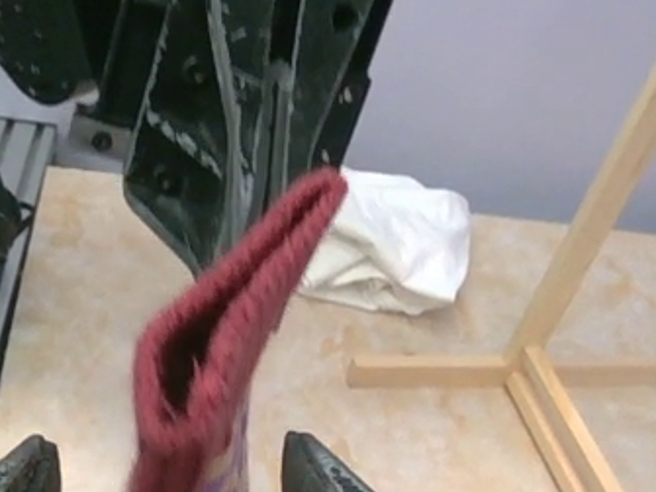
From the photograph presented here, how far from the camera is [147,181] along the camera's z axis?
0.233 m

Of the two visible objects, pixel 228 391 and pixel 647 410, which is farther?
pixel 647 410

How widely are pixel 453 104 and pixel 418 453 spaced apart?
390mm

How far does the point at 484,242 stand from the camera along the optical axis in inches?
33.48

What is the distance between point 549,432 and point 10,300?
1.379ft

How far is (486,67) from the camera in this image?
2.807ft

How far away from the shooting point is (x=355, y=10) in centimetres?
21.7

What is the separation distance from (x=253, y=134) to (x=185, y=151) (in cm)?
4.5

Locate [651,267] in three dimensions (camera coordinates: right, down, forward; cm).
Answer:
(31.1, 2.4, 88.8)

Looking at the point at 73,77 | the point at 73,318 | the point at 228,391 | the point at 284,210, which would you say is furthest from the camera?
the point at 73,318

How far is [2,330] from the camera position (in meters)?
0.613

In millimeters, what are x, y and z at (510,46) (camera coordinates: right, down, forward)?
(164, -183, 845)

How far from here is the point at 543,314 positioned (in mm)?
657

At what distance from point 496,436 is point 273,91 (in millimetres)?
505

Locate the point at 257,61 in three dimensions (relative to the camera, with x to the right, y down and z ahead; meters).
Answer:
(-0.017, -0.042, 0.200)

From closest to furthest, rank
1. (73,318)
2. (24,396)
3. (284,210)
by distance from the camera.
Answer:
(284,210)
(24,396)
(73,318)

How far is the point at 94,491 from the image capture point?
0.523 metres

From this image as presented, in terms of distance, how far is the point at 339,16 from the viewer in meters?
0.219

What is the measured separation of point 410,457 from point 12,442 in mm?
281

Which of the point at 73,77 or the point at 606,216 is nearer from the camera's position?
the point at 73,77

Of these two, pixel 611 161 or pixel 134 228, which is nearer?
pixel 611 161

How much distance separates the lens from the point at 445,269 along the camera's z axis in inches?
28.25

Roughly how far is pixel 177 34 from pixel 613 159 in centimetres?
41.8
